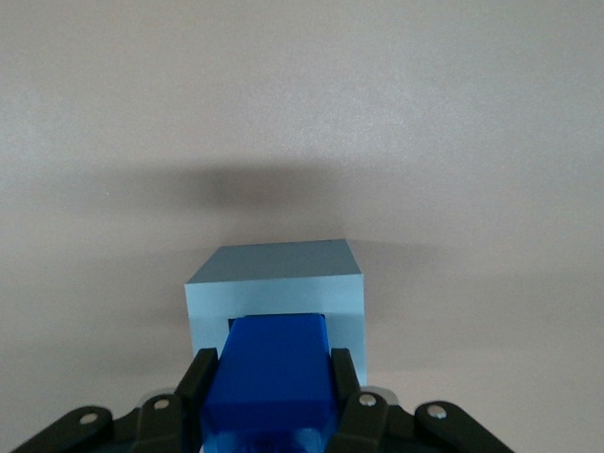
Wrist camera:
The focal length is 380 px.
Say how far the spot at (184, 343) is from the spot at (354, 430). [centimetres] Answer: Just about 21.8 centimetres.
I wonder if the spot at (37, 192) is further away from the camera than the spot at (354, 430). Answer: yes
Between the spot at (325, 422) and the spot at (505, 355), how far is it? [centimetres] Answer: Just about 22.4 centimetres.
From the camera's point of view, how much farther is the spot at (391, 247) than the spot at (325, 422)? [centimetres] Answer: Roughly 15.2 centimetres.
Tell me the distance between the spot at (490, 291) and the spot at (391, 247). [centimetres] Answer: 7.9 centimetres
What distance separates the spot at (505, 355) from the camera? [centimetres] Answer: Its depth is about 28.0 centimetres.
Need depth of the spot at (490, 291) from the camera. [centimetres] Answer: Around 27.0 centimetres.
